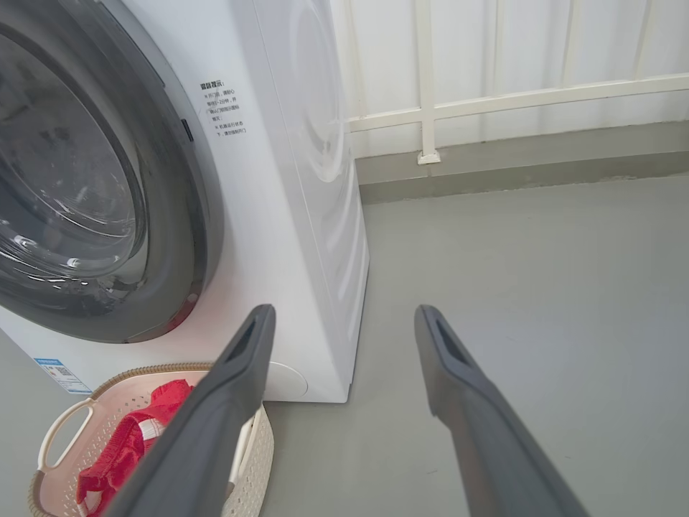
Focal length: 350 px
- Along the viewing direction, how far away is the door seen at (39,173)? I need it in millimeters. Tell me briefly.
- Roughly 411 millimeters from the viewpoint.
- What's the depth to the white railing seen at (520,99)? I need it in millimeters. Tell me briefly.
- Maybe 994 millimeters.
- Can you tell how far pixel (86,434) is from the camera? I need it in millimeters. Tell me briefly.
- That's 472 millimeters.
